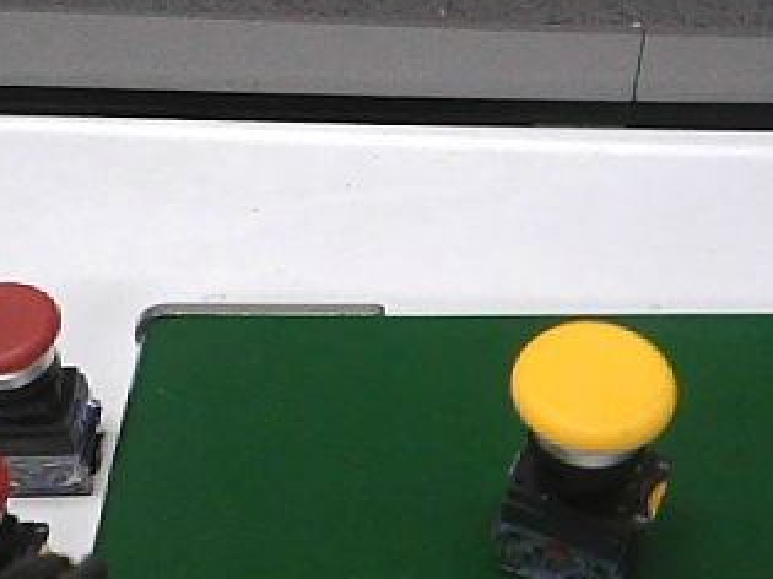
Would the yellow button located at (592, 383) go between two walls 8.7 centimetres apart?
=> yes
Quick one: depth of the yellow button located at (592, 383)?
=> 27.5 centimetres
